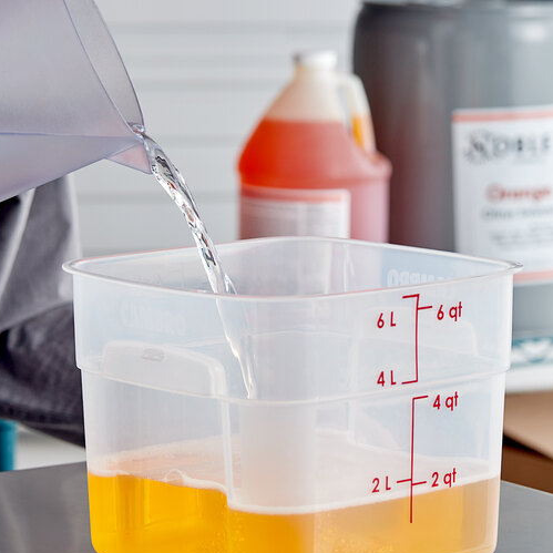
Between the container rim and the white jug cap, the one that lies farther from the camera is the white jug cap.
Looking at the orange liquid in container at (292,538) and the plastic jug at (316,160), the one further back is the plastic jug.
The z-distance from the camera to the clear plastic container at (296,410) is 105.9 centimeters.
From the look of it, the stream of clear liquid at (206,253) is 115.3 centimeters from the camera.
Point (276,483) lies at a distance from point (434,551) of about 12.2 centimeters.
The distance between the lens and point (20,29) is 114.0 centimeters.
